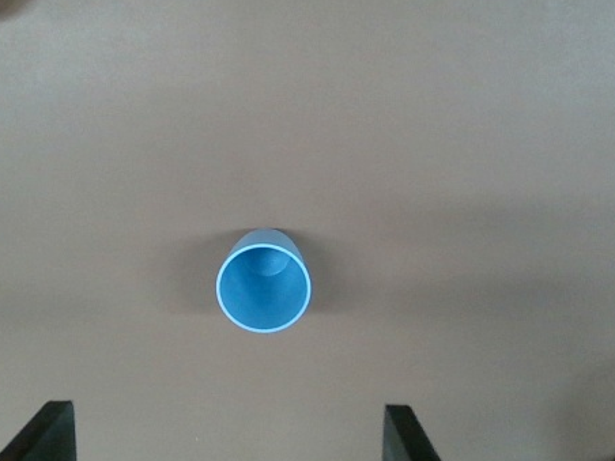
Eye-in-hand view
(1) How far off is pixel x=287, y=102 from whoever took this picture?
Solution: around 19.6 inches
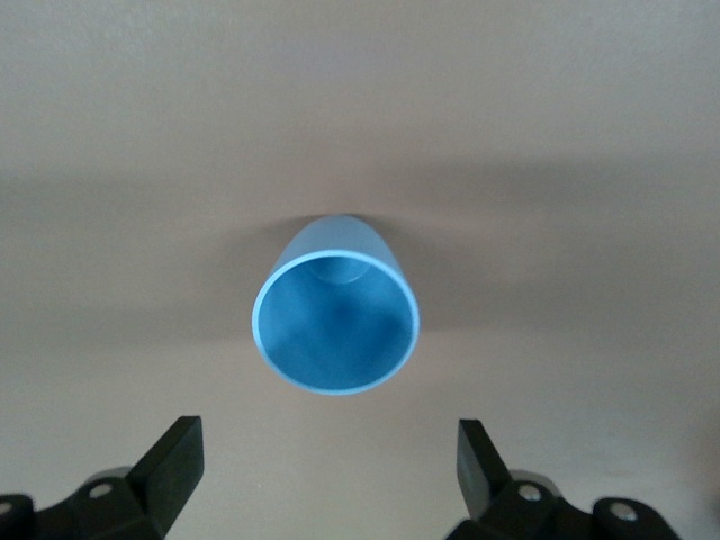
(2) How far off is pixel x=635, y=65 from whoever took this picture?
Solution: around 10.2 inches
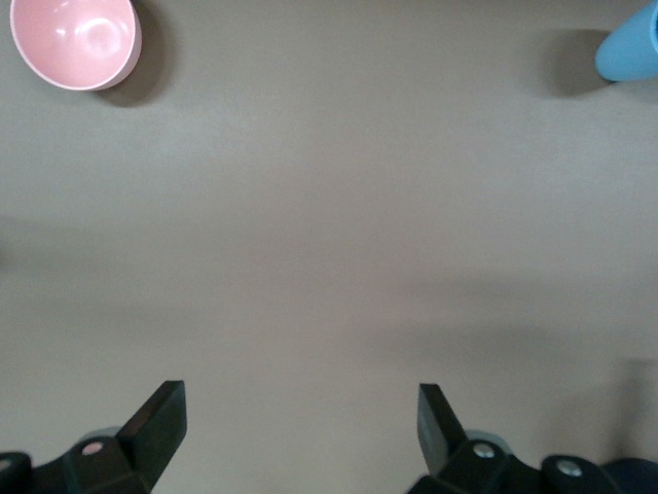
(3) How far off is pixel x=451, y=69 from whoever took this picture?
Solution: around 18.8 inches
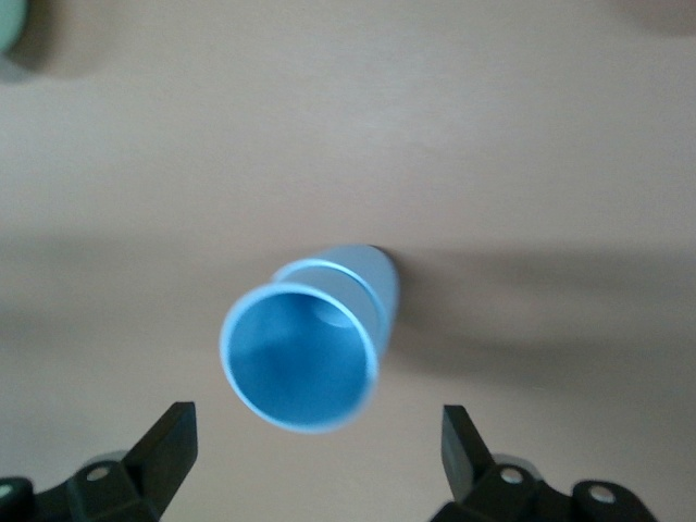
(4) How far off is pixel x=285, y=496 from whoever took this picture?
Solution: around 16.5 inches
